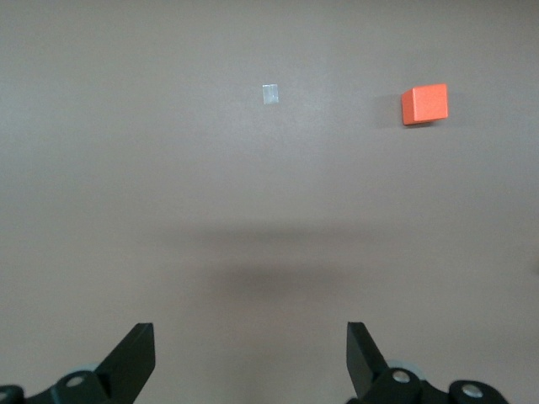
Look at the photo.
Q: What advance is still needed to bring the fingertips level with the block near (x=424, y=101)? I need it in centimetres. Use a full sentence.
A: The forward offset of the block near (x=424, y=101) from the gripper's fingertips along the gripper's axis is 33.2 cm.
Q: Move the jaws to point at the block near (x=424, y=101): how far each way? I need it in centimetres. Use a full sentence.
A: Aligning the claw with the block near (x=424, y=101) in the end effector's frame takes 23.4 cm right and 18.8 cm up.
